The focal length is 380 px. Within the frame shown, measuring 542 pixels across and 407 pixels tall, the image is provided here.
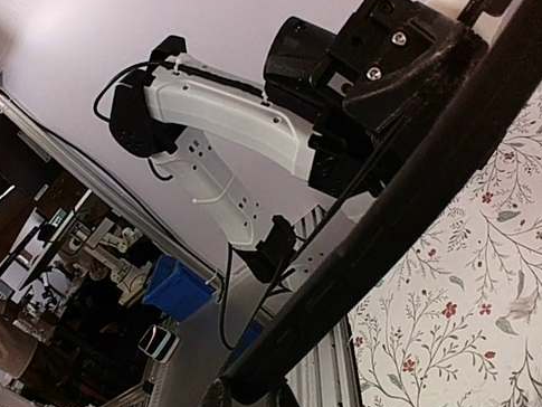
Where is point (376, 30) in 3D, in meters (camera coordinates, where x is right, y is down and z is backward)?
(0.054, -0.086, -0.173)

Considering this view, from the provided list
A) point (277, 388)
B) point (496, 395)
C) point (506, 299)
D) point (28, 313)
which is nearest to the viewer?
point (277, 388)

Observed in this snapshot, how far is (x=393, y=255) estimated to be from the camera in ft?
0.24

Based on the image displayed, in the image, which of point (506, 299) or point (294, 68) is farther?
point (506, 299)

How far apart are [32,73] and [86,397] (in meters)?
2.59

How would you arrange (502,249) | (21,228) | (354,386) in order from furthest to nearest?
(21,228)
(354,386)
(502,249)

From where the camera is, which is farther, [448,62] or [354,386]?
[354,386]

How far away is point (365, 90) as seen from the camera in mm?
154

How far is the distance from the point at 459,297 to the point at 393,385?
122 millimetres

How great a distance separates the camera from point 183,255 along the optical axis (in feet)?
2.81

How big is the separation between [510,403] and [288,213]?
604mm

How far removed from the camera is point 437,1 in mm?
176

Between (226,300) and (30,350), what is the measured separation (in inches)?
88.30

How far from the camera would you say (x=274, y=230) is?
1.791 ft

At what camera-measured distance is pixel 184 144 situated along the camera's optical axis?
0.44m

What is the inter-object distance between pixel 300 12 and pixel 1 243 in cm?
520.4

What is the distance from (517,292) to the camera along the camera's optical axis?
0.33 meters

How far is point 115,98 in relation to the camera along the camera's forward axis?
360 millimetres

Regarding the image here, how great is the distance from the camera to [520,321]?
1.010 feet

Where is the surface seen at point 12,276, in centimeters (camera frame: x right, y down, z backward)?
(-255.8, 73.7, -313.7)

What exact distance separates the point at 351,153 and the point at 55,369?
9.019ft

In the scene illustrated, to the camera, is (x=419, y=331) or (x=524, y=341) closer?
(x=524, y=341)

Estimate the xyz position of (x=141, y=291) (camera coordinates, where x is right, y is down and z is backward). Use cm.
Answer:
(-49.0, 33.5, -136.4)
